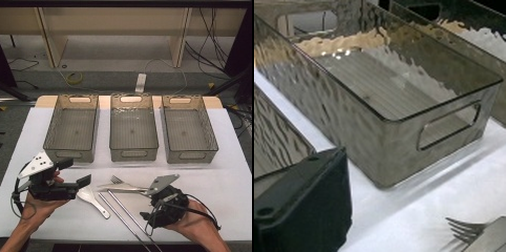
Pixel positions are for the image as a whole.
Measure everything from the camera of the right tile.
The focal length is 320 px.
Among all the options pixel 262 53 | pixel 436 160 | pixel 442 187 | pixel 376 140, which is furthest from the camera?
pixel 262 53

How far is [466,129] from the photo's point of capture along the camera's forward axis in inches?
12.56

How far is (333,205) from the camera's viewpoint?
8.9cm

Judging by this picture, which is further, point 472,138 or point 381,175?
point 472,138

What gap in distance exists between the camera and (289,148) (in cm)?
24.5

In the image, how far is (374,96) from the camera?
409 mm

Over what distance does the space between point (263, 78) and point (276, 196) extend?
374 millimetres

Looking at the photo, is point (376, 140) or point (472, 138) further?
point (472, 138)

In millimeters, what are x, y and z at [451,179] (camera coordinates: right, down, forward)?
(68, 52, 302)

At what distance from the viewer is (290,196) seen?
0.074m

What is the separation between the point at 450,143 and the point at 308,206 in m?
0.253

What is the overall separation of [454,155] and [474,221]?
8.4 centimetres

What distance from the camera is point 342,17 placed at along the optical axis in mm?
475

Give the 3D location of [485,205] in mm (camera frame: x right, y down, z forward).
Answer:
(95, 72, 278)

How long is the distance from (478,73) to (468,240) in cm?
18.2

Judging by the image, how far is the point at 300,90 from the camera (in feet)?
1.149

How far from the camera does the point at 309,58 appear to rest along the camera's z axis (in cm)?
30.8

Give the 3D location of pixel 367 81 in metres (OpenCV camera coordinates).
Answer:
(-0.013, -0.058, 0.438)

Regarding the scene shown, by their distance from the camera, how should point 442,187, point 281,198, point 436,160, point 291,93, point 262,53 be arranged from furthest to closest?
point 262,53, point 291,93, point 436,160, point 442,187, point 281,198

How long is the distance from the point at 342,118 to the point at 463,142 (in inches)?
4.95

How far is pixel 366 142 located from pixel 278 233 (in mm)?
212

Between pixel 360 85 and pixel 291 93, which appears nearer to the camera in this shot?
pixel 291 93

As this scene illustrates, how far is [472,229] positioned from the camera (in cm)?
25.3
